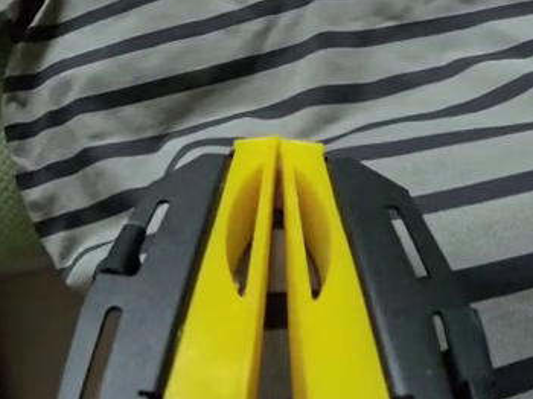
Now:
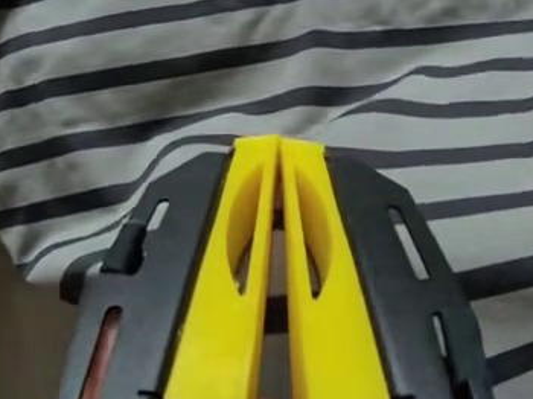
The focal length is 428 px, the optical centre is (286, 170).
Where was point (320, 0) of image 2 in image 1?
[328, 3]
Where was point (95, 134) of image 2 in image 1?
[121, 145]
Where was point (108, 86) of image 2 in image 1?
[134, 101]
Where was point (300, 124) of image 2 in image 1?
[313, 123]
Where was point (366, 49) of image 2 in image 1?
[379, 45]
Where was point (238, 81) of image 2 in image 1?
[252, 87]
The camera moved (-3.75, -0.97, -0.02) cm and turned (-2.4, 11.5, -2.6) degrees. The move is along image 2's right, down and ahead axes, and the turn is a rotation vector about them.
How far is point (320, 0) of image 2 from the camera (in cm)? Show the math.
Same point in image 1: (328, 3)
Lens distortion: too large to triangulate
Depth by eye ≈ 23.5 cm
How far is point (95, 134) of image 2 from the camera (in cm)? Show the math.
Same point in image 1: (121, 145)
Lens distortion: too large to triangulate
Depth by eye ≈ 20.8 cm
